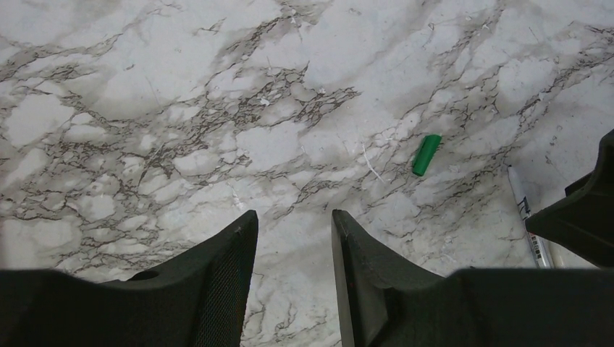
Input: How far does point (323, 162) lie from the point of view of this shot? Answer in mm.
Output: 293 millimetres
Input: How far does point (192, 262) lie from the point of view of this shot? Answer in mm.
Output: 85 millimetres
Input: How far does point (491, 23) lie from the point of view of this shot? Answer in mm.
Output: 320 millimetres
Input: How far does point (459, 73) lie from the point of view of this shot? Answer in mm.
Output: 312 millimetres
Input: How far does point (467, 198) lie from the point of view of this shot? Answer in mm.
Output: 301 millimetres
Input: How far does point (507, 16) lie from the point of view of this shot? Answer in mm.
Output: 322 millimetres
